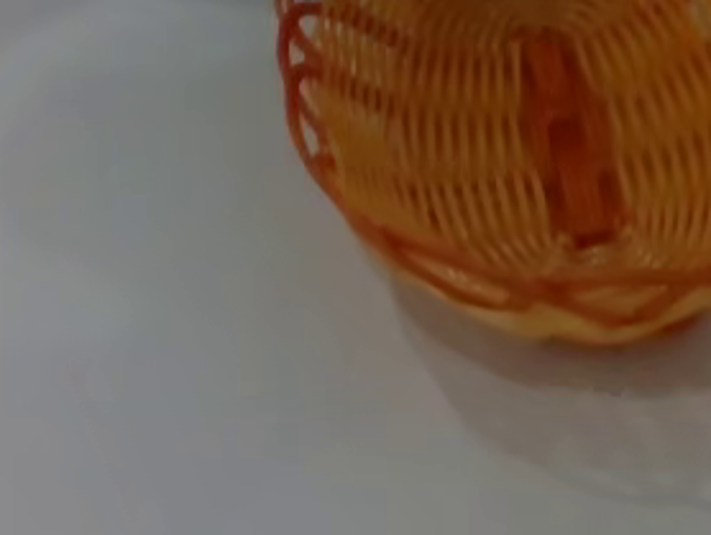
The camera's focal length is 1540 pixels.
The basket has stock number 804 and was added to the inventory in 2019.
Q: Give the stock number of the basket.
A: The basket's stock number is 804.
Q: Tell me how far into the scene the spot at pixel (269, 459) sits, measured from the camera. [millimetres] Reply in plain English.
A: The spot at pixel (269, 459) sits about 321 millimeters away.
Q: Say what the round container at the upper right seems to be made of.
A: Woven wicker or a similar material
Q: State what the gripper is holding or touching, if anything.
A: No gripper is visible in the photo, and nothing can be seen being held.
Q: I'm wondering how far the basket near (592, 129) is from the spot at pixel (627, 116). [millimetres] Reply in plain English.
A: Somewhere around 10 millimeters.
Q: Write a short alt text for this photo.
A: A round woven basket in orange and brown sits on a plain pale grey surface.
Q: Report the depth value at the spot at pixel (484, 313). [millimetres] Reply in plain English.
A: About 320 millimeters from the camera.
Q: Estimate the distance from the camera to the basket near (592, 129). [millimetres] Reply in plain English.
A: About 365 millimeters.
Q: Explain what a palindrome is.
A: A palindrome is a word or phrase that reads the same forwards and backwards, such as "level".
